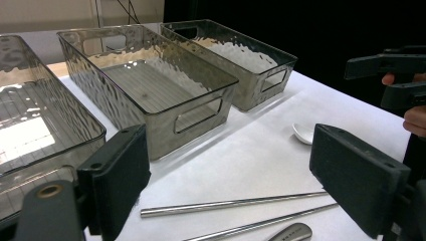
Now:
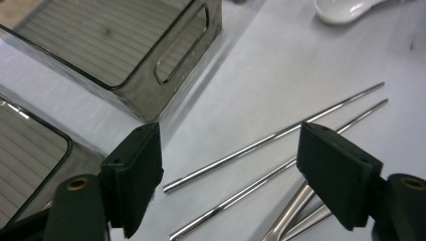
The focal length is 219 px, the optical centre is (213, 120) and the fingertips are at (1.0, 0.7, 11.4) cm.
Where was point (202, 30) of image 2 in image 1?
[214, 113]
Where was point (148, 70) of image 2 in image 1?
[172, 116]
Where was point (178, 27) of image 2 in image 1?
[201, 101]
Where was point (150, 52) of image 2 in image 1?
[179, 104]
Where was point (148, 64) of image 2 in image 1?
[174, 112]
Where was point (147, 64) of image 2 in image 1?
[174, 111]
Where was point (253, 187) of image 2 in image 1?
[219, 236]
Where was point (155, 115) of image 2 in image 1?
[157, 156]
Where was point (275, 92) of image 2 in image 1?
[254, 172]
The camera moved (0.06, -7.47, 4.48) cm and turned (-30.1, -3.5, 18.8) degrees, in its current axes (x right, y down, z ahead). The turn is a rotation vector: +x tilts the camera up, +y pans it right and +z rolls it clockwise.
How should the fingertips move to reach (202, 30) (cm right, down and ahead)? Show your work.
Match in image 1: (214, 113)
Lens distortion: small
Corrected for the turn = (214, 113) rotated by (30.1, 3.5, -18.8) degrees = (205, -17)
Parallax in y = -17 - 30 = -47 px
Pixels from centre = -17 - 120 = -137 px
Depth = (focal length * move down - pixels from centre * move ahead) / parallax = (219 * (-7.47) - (-137) * 4.48) / (-47) = (-1635.93 - (-613.76)) / (-47) = -1022.17 / (-47) = 21.7 cm
Right of the camera = (x - centre x) * depth / focal length = (202 - 213) * 21.7 / 219 = -1.1 cm
Down from the camera = (y - centre y) * depth / focal length = (30 - 120) * 21.7 / 219 = -8.9 cm
Offset = (right, down, depth) - fingertips = (-1.1, -8.9, 21.7) - (1.0, 0.7, 11.4) = (-2.1, -9.6, 10.3) cm
If I closed now, would that point be between the fingertips? no
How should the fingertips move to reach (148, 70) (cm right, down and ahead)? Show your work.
Match in image 1: (172, 116)
Lens distortion: small
Corrected for the turn = (172, 116) rotated by (30.1, 3.5, -18.8) degrees = (161, 5)
Parallax in y = 5 - 70 = -65 px
Pixels from centre = 5 - 120 = -115 px
Depth = (focal length * move down - pixels from centre * move ahead) / parallax = (219 * (-7.47) - (-115) * 4.48) / (-65) = (-1635.93 - (-515.2)) / (-65) = -1120.73 / (-65) = 17.2 cm
Right of the camera = (x - centre x) * depth / focal length = (148 - 213) * 17.2 / 219 = -5.1 cm
Down from the camera = (y - centre y) * depth / focal length = (70 - 120) * 17.2 / 219 = -3.9 cm
Offset = (right, down, depth) - fingertips = (-5.1, -3.9, 17.2) - (1.0, 0.7, 11.4) = (-6.1, -4.6, 5.8) cm
If I closed now, would that point be between the fingertips? no
